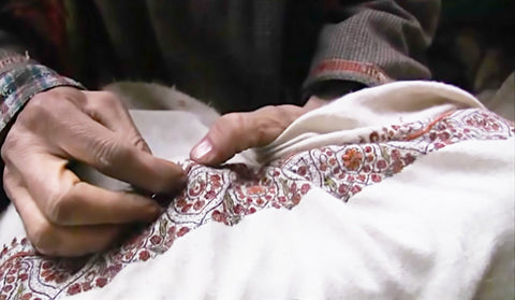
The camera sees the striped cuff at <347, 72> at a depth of 90.7 cm.
